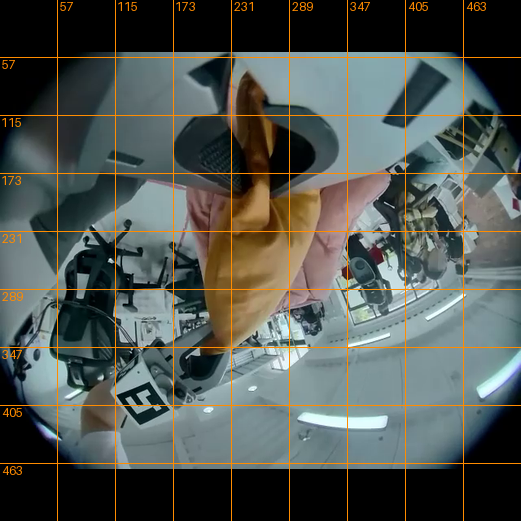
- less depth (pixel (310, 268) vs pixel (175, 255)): pixel (310, 268)
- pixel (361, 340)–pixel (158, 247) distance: 586.7 cm
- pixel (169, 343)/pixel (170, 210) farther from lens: pixel (170, 210)
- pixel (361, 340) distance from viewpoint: 312.0 cm
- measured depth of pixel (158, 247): 111.2 cm
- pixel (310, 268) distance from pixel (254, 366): 265.1 cm
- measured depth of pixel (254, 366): 207.8 cm
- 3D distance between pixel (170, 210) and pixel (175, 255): 66.9 cm
